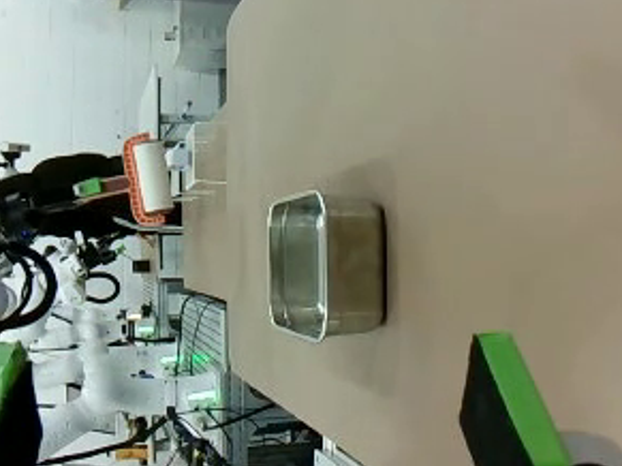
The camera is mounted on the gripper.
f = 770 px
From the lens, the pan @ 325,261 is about 60 centimetres away.
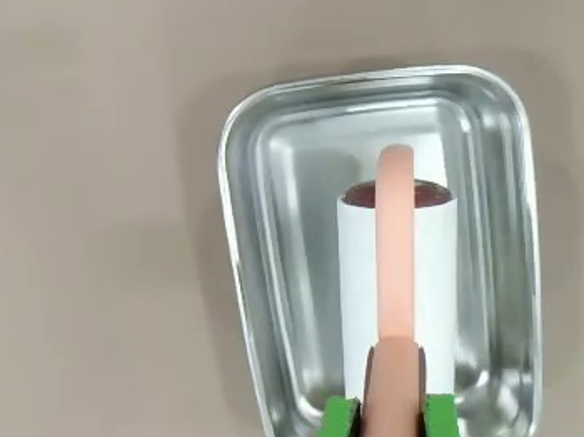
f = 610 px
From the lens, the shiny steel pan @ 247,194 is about 26 centimetres away.
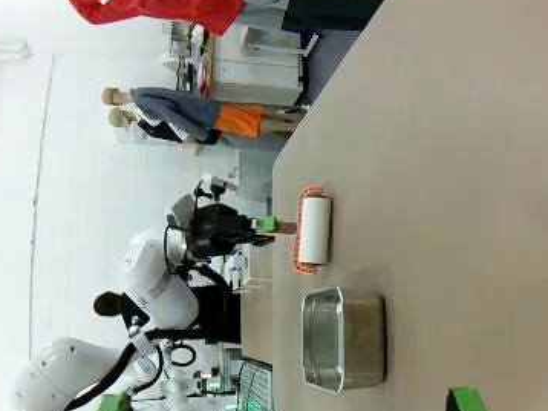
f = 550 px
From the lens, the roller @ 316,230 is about 84 centimetres away.
